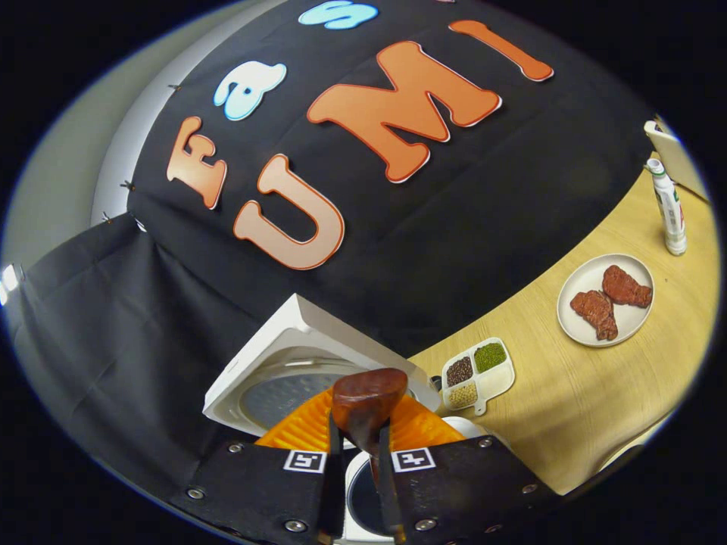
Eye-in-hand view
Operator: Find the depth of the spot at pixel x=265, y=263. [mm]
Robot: 763 mm
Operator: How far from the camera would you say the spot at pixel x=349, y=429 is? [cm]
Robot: 9 cm
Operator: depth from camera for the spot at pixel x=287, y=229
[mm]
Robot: 671 mm
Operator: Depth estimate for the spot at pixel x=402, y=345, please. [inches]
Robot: 34 in
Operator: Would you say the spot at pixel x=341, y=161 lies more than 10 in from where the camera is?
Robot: yes
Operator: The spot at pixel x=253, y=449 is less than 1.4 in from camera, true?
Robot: no
